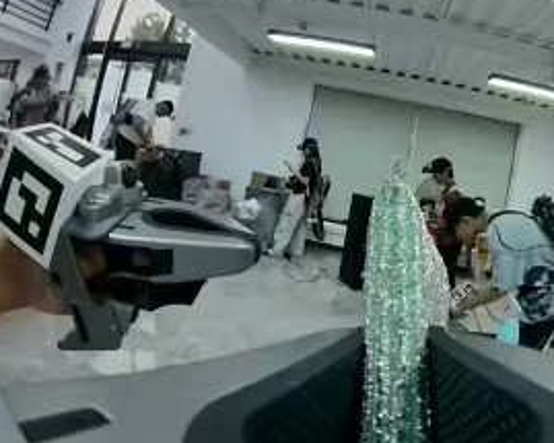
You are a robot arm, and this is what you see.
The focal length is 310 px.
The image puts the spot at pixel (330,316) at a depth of 9.4 feet.
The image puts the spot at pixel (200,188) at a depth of 16.0 feet.
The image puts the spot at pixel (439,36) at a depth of 7.6 feet.
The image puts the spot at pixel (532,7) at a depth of 5.0 feet.
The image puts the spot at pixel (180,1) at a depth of 10.6 feet.
